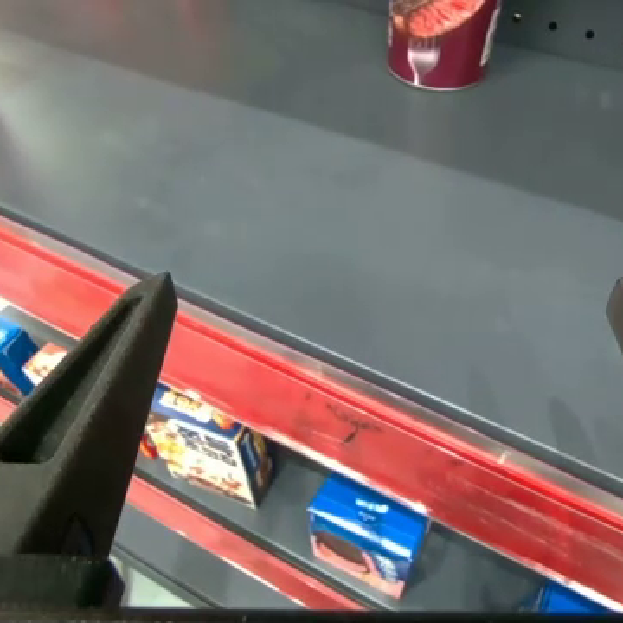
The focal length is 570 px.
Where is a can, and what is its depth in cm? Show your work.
Location: (440, 28)
Opposite edges: (388, 44), (490, 44)
Size in pixels = 490 - 388 = 102 px
Actual size ~ 6.7 cm
Depth = focal length * actual size / size in pixels = 570 * 6.7 / 102 = 37.4 cm
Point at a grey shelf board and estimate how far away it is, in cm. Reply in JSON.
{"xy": [414, 224], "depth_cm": 30.7}
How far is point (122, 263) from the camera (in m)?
0.282
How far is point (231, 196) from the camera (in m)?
0.313
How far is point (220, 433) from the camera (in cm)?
50.3
